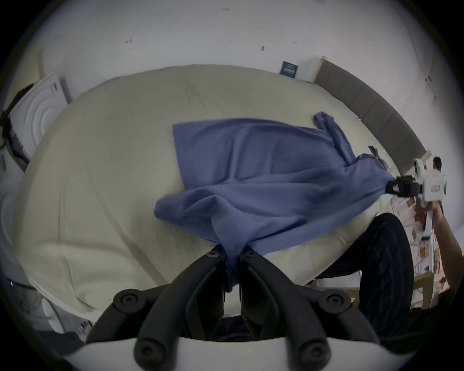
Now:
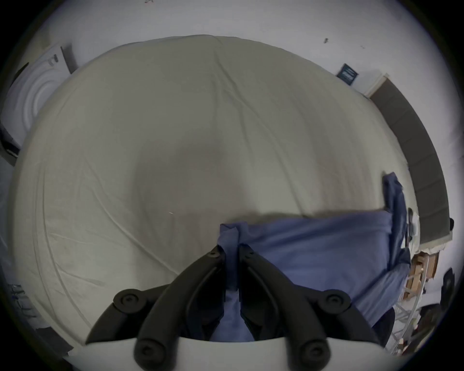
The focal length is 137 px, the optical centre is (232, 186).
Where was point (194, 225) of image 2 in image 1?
[185, 124]
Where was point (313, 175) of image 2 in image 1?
[237, 110]
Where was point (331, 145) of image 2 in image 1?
[252, 102]
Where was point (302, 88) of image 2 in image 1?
[237, 84]
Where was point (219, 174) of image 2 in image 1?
[193, 113]
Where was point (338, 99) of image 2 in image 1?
[269, 85]
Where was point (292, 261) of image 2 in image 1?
[229, 131]
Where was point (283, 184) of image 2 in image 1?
[220, 113]
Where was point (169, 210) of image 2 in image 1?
[175, 123]
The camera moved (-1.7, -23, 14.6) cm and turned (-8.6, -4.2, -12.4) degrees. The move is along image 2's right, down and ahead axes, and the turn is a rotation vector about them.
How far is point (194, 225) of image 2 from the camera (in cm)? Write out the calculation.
Match in image 1: (185, 124)
Lens distortion: too large to triangulate
Depth by eye ≈ 11.3 cm
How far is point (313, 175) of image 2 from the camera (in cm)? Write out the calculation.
Match in image 1: (237, 110)
Lens distortion: too large to triangulate
Depth by eye ≈ 15.6 cm
